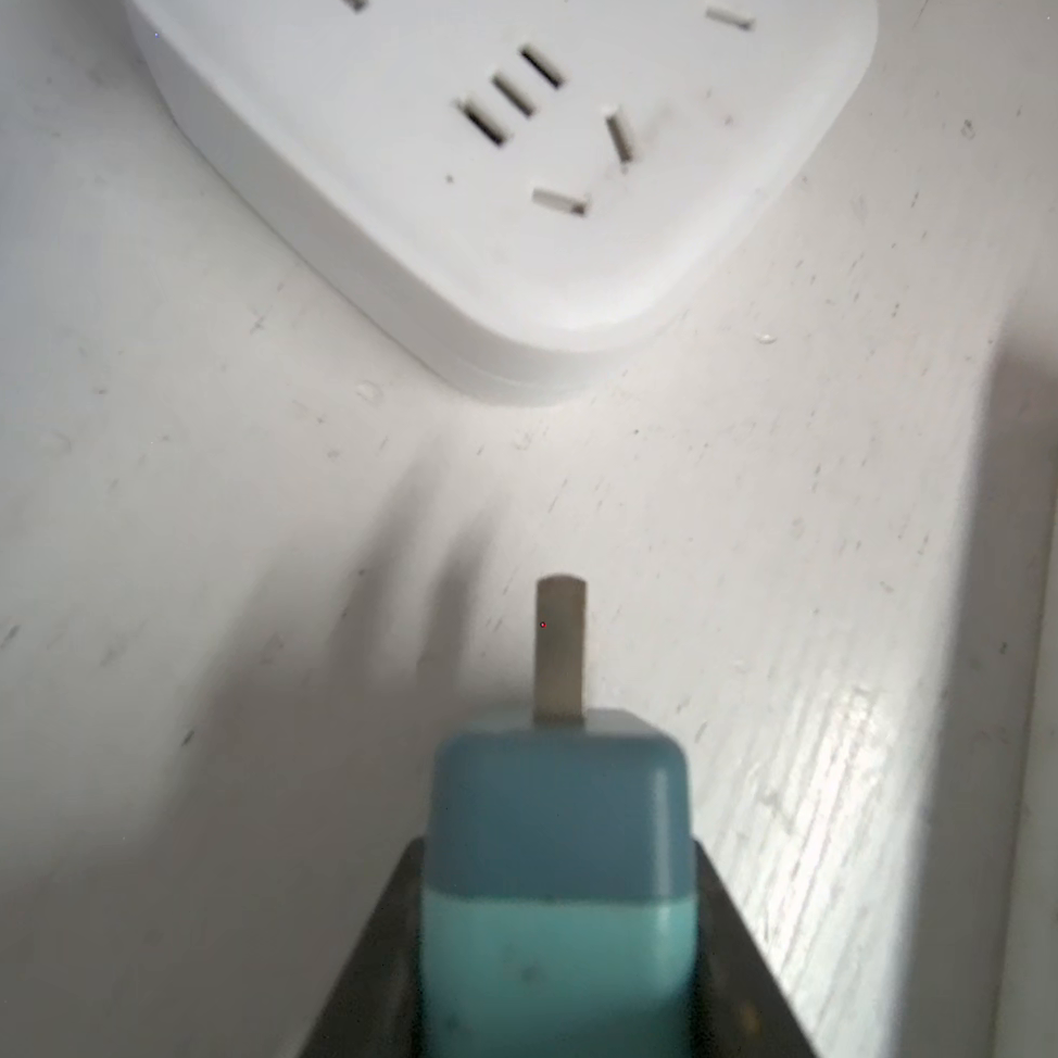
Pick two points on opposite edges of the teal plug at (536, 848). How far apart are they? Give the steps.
Actual span ≈ 2.6 cm
Edges: (426, 848), (693, 848)
Span in pixels = 693 - 426 = 267 px
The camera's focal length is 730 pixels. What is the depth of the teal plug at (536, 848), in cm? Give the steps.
Depth = focal length · actual span / span in pixels = 730 · 2.6 / 267 = 7.1 cm
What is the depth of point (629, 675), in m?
0.119
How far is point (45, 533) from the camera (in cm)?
10.4
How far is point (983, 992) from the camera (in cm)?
12.2
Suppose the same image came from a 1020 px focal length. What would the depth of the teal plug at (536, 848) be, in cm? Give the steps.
Depth = focal length · actual span / span in pixels = 1020 · 2.6 / 267 = 9.9 cm
